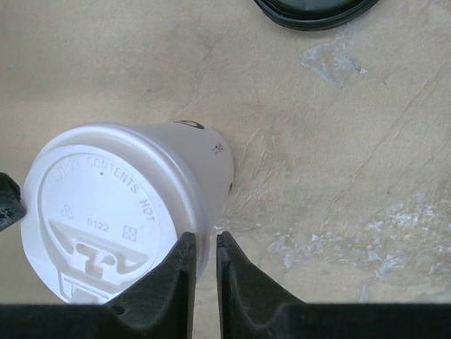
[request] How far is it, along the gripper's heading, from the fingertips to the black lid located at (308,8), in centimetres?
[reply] 11.4 centimetres
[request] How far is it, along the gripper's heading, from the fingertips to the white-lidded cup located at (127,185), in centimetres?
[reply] 1.3 centimetres
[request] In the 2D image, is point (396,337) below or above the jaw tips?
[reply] below
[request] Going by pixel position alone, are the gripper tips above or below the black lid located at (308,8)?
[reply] below
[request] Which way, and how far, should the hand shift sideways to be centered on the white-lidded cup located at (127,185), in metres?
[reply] 0.030 metres left
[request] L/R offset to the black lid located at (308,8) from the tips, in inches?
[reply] 2.1 inches right
